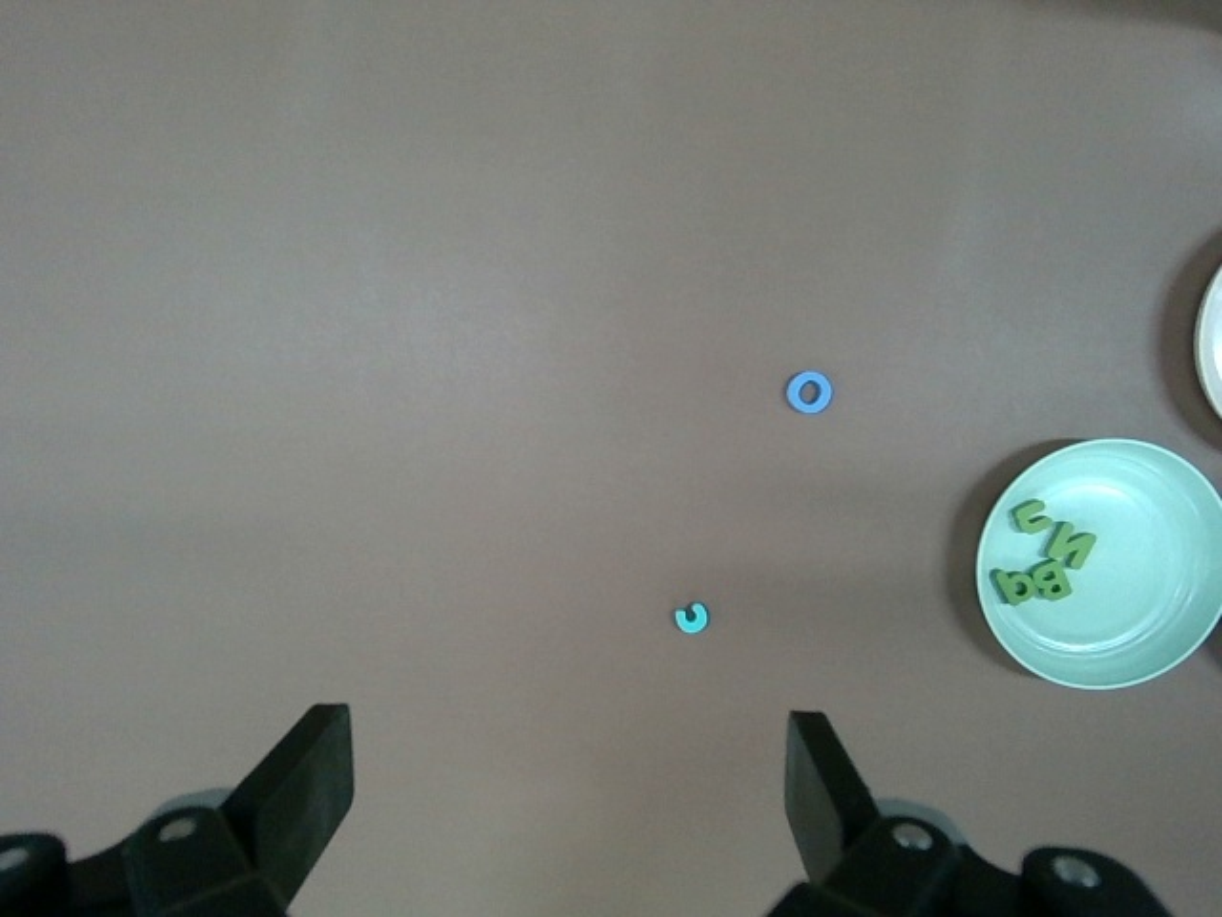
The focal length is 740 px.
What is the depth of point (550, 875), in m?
0.627
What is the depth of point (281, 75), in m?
0.571
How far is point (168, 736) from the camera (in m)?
0.622
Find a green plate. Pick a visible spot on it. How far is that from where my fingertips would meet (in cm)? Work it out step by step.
Where the fingertips would meet: pixel (570, 746), depth ~ 16.4 cm
Green plate: pixel (1114, 621), depth ~ 59.2 cm
Ahead = object depth - fingertip depth = 59.2 - 16.4 = 42.8 cm
Right of the fingertips ~ 41.1 cm
Down from the fingertips ~ 6.3 cm
Distance = sqrt(ahead**2 + right**2 + down**2) = sqrt(42.8**2 + 41.1**2 + 6.3**2) = 59.7 cm
